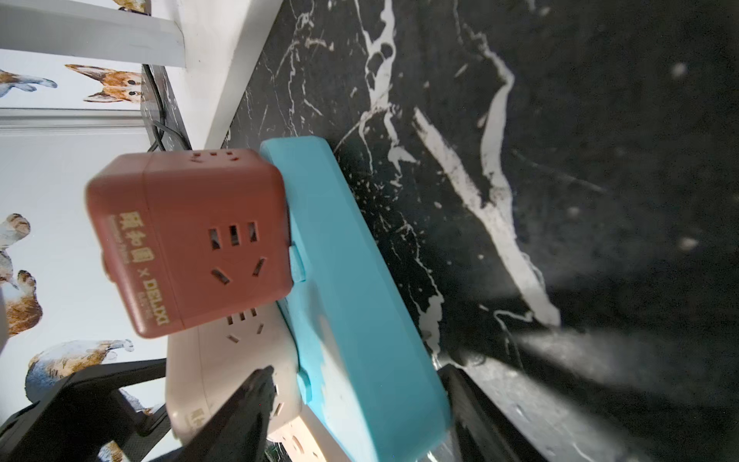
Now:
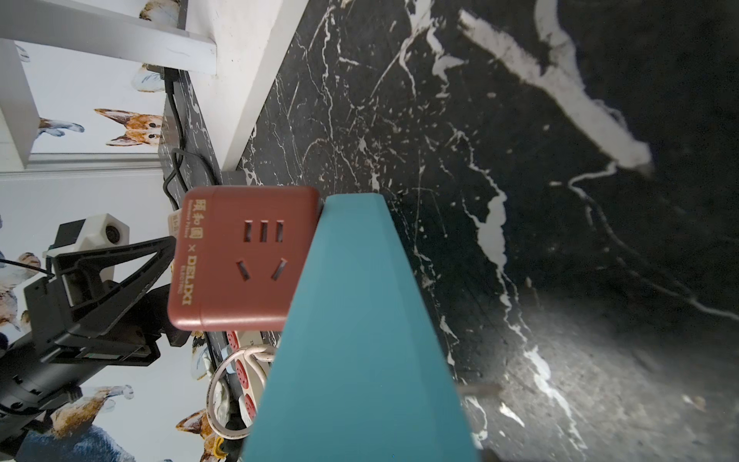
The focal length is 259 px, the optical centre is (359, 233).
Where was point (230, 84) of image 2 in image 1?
[199, 85]
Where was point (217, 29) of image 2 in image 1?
[183, 20]
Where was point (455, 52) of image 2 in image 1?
[409, 148]
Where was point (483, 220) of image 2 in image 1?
[424, 309]
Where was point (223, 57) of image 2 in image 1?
[190, 53]
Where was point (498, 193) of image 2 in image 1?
[437, 293]
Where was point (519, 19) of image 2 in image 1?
[467, 144]
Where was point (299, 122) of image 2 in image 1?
hidden
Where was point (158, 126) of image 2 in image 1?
[138, 83]
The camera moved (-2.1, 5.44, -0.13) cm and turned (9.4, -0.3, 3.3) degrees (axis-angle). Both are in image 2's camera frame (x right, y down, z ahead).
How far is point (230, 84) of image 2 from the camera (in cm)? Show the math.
Match in image 1: (199, 85)
Lens distortion: small, but non-square pixels can throw off triangulation
Depth ≈ 23.2 cm
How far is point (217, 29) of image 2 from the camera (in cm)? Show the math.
Match in image 1: (183, 20)
Lens distortion: small, but non-square pixels can throw off triangulation
Depth ≈ 22.8 cm
